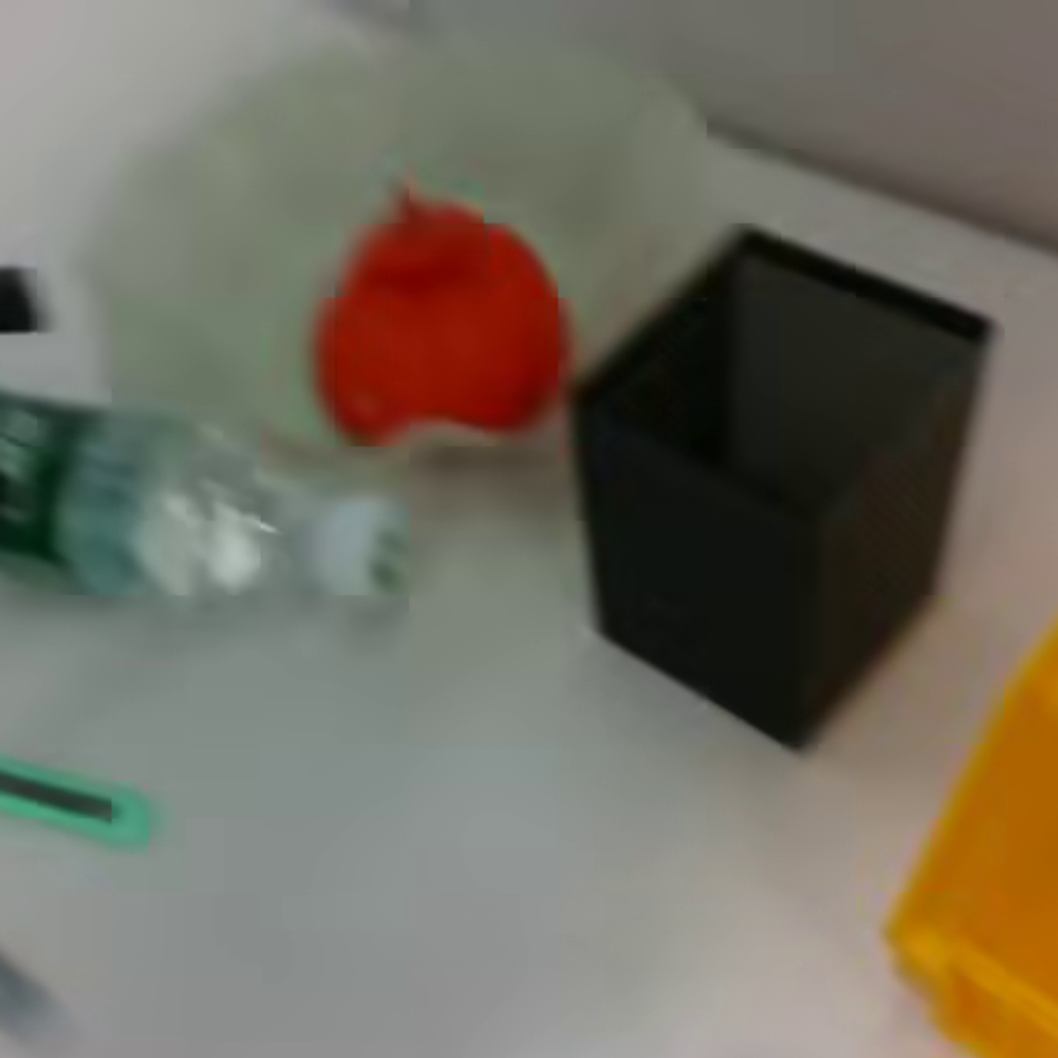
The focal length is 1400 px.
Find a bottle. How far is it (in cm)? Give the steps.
Position in the image: (122, 505)
Edge pixels: (1, 486), (403, 543)
Span in the image = √((403 - 1)² + (543 - 486)²) = 406 px
Actual span ≈ 12.6 cm
Distance from the camera = focal length · actual span / span in the image = 1400 · 12.6 / 406 = 43.4 cm
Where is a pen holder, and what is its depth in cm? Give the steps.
Position in the image: (773, 435)
Edge pixels: (684, 679), (843, 265)
Span in the image = √((843 - 684)² + (679 - 265)²) = 443 px
Actual span ≈ 12.1 cm
Distance from the camera = focal length · actual span / span in the image = 1400 · 12.1 / 443 = 38.2 cm
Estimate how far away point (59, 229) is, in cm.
61.3
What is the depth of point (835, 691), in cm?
38.1
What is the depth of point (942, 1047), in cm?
33.6
